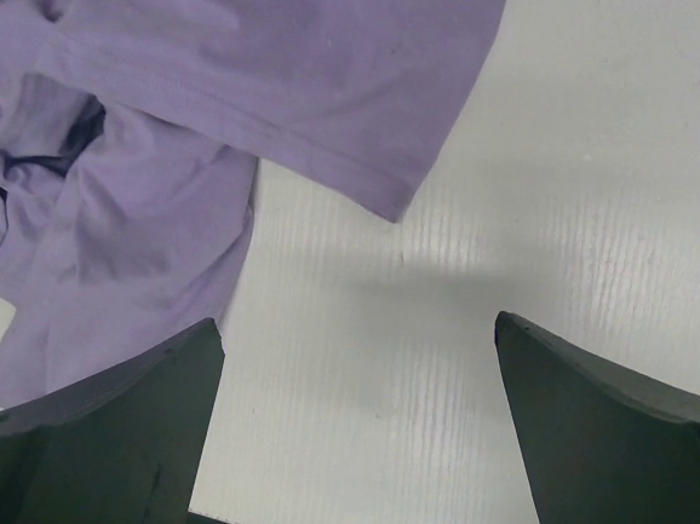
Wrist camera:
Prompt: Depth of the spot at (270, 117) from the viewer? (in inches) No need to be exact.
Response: 9 in

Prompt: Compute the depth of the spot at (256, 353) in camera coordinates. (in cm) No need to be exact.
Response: 27 cm

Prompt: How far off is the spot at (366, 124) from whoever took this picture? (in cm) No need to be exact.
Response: 24 cm

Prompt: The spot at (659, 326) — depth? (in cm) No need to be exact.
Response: 21 cm

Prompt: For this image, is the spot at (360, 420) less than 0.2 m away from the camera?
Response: nope

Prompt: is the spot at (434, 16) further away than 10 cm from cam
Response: yep

